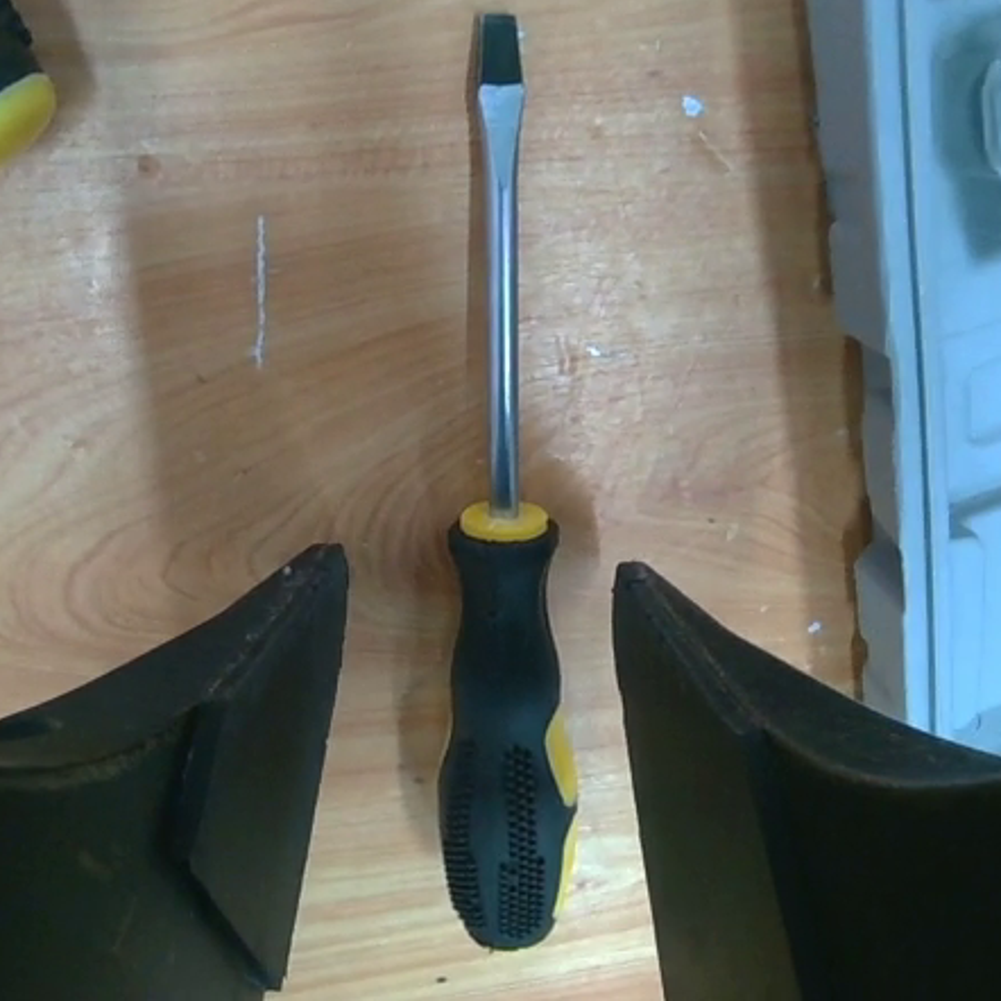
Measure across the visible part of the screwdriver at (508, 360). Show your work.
Actual size: about 15.3 cm
Opposite edges: (508, 16), (508, 947)
Apparent size = 947 - 16 = 931 px
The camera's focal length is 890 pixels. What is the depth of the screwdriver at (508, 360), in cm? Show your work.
Distance from the camera = focal length * actual size / apparent size = 890 * 15.3 / 931 = 14.6 cm
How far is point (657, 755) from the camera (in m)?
0.106
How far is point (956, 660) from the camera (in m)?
0.164
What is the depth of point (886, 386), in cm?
14.1
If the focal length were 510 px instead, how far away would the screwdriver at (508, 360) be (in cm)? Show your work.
Distance from the camera = focal length * actual size / apparent size = 510 * 15.3 / 931 = 8.4 cm
